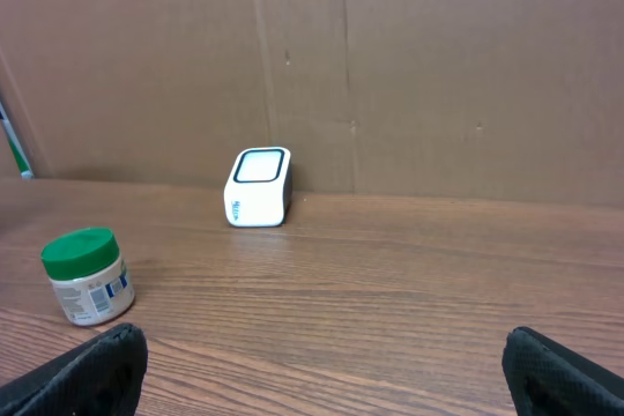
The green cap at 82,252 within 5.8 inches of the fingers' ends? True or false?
false
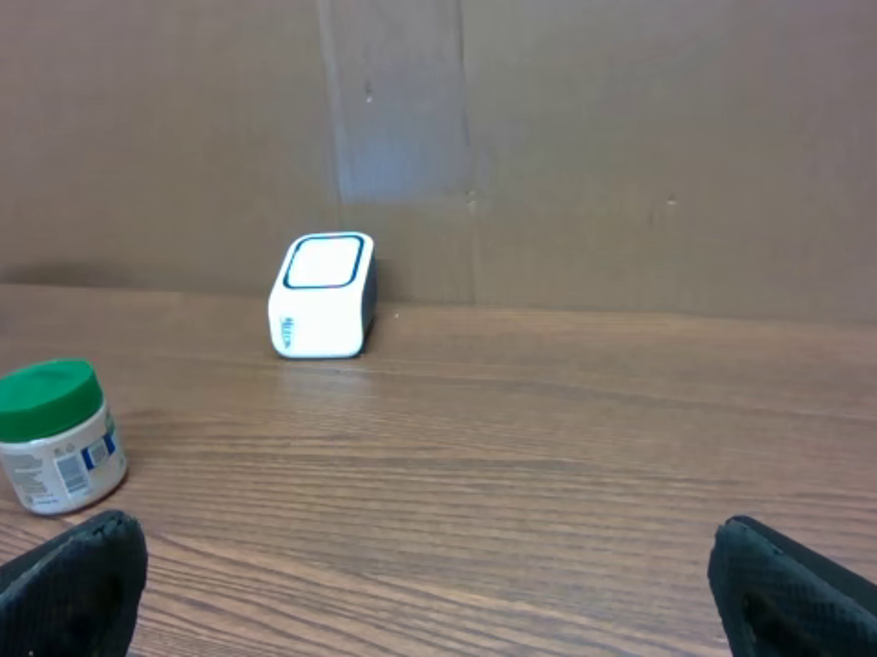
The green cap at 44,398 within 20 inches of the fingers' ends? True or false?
true
